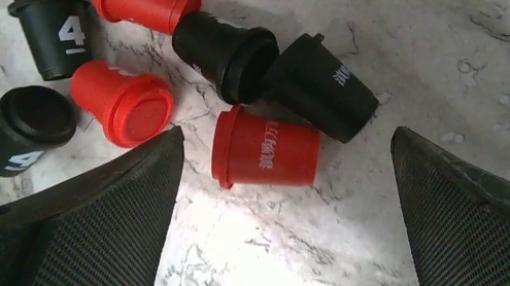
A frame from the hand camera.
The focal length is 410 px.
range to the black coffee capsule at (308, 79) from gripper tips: 2.8 centimeters
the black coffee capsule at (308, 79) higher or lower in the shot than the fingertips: higher
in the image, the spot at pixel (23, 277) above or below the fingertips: below
